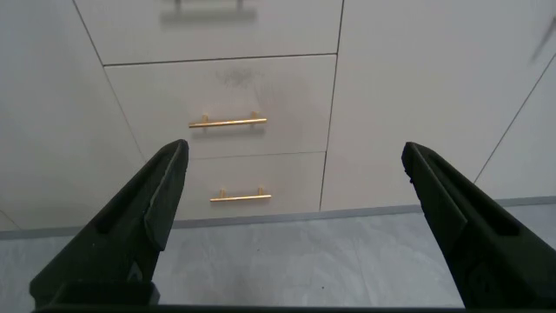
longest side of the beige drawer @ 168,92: 41.8 cm
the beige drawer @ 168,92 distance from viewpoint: 54.4 cm
